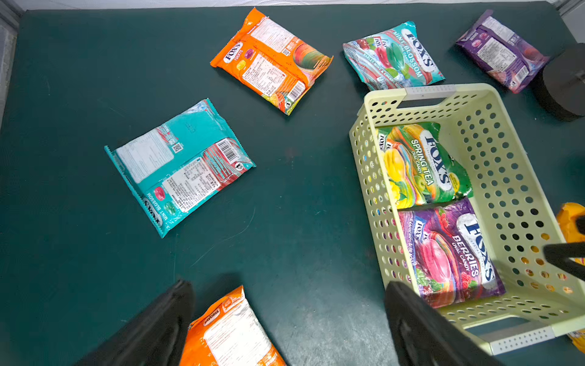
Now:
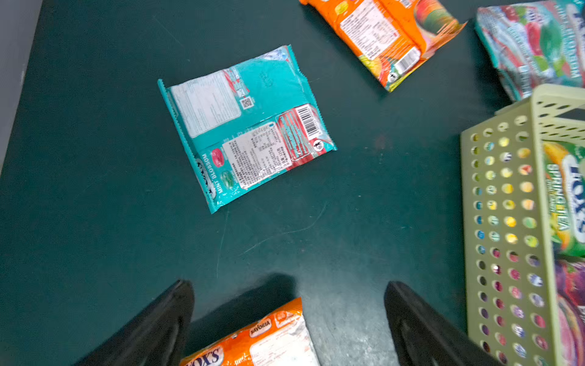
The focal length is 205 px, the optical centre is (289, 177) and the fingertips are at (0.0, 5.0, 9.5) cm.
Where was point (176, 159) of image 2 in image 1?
[126, 202]
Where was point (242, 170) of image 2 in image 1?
[180, 198]
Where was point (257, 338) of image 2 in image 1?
[209, 325]
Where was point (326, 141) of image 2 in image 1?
[245, 162]
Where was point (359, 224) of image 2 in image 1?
[284, 218]
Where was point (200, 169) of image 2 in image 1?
[147, 205]
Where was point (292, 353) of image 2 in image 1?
[239, 330]
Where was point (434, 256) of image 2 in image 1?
[346, 227]
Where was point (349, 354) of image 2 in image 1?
[293, 322]
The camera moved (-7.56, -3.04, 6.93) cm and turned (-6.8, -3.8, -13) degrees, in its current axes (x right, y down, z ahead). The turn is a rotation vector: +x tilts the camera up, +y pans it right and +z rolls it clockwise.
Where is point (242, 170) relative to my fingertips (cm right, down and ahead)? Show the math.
Match in image 1: (180, 198)
Lens distortion: small
With the camera's turn undone = (180, 198) rotated by (6.8, 3.8, 13) degrees = (197, 151)
Shift in x = 197 − 242 = -45 px
Pixels from centre = 197 − 289 = -92 px
Depth = (focal length × move right − pixels from centre × move ahead) / shift = (205 × (-7.56) − (-92) × 6.93) / (-45) = (-1549.8 − (-637.56)) / (-45) = -912.24 / (-45) = 20.3 cm
Right of the camera = (x − centre x) × depth / focal length = (242 − 289) × 20.3 / 205 = -4.7 cm
Down from the camera = (y − centre y) × depth / focal length = (170 − 177) × 20.3 / 205 = -0.7 cm
Offset = (right, down, depth) − fingertips = (-4.7, -0.7, 20.3) − (0.0, 5.0, 9.5) = (-4.7, -5.7, 10.8) cm
Would closing now pinch that exact spot? no
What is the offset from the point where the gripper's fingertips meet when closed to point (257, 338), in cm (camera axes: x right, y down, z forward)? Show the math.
Match in image 1: (209, 325)
Lens distortion: small
With the camera's turn undone = (209, 325) rotated by (6.8, 3.8, 13) degrees = (203, 270)
Shift in y = 270 − 338 = -68 px
Pixels from centre = 270 − 177 = 93 px
Depth = (focal length × move down − pixels from centre × move ahead) / shift = (205 × (-3.04) − 93 × 6.93) / (-68) = (-623.2 − 644.49) / (-68) = -1267.69 / (-68) = 18.6 cm
Right of the camera ≈ -2.9 cm
Down from the camera ≈ 13.6 cm
Offset = (right, down, depth) − fingertips = (-2.9, 13.6, 18.6) − (0.0, 5.0, 9.5) = (-2.9, 8.6, 9.1) cm
Would closing now pinch that exact spot? no
